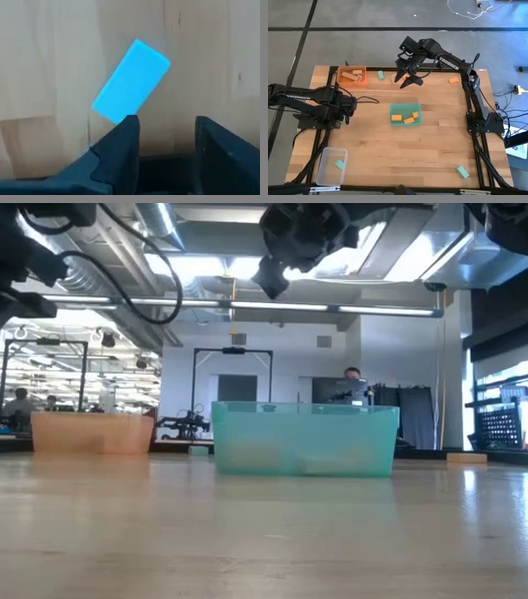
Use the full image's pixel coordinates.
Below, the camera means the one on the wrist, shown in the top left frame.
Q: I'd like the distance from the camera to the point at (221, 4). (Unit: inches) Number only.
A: 7.5
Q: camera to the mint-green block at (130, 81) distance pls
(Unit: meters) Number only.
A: 0.208
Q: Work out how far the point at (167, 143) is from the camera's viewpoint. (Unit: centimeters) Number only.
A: 23.5
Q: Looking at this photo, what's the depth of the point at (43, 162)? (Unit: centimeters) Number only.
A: 24.4
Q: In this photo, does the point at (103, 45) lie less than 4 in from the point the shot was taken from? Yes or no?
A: no
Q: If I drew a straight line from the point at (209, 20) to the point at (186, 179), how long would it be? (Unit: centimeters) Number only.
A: 12.2
